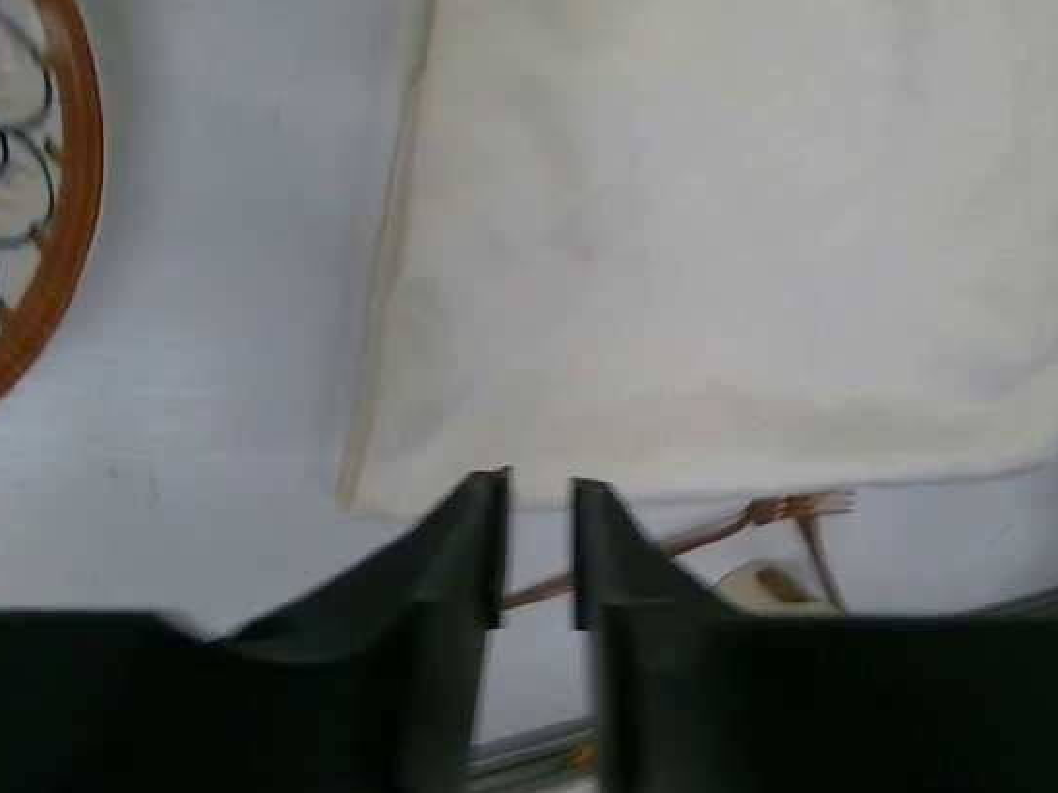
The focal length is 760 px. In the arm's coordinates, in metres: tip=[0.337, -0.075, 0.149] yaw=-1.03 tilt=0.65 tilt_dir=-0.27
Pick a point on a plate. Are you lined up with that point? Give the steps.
Plate: at (22, 86)
Where the gripper would land, going straight down: (353, 299)
Error right in the image: about -0.077 m
Error up in the image: about 0.071 m
Image right, in the arm's axes = (cos(yaw), sin(yaw)) = (cos(-1.03), sin(-1.03)) = (0.515, -0.857)
Image up, in the arm's axes = (-sin(yaw), cos(yaw)) = (0.857, 0.515)
Move = error right * image right + error up * image up = -0.077 * (0.515, -0.857) + 0.071 * (0.857, 0.515) = (0.021, 0.103) m
Target = tip + move = (0.337, -0.075) + (0.021, 0.103) = (0.358, 0.028) m
Distance to move = sqrt(0.021^2 + 0.103^2) = 0.105 m
Lined up (within 0.02 m)? 0.105 >= 0.02, so no
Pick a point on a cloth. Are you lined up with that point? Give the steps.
Cloth: at (770, 215)
Where the gripper would land, going straight down: (353, 299)
Error right in the image: about 0.180 m
Error up in the image: about 0.013 m
Image right, in the arm's axes = (cos(yaw), sin(yaw)) = (cos(-1.03), sin(-1.03)) = (0.515, -0.857)
Image up, in the arm's axes = (-sin(yaw), cos(yaw)) = (0.857, 0.515)
Move = error right * image right + error up * image up = 0.180 * (0.515, -0.857) + 0.013 * (0.857, 0.515) = (0.104, -0.148) m
Target = tip + move = (0.337, -0.075) + (0.104, -0.148) = (0.441, -0.223) m
Distance to move = sqrt(0.104^2 + (-0.148)^2) = 0.181 m
Lined up (within 0.02 m)? 0.181 >= 0.02, so no
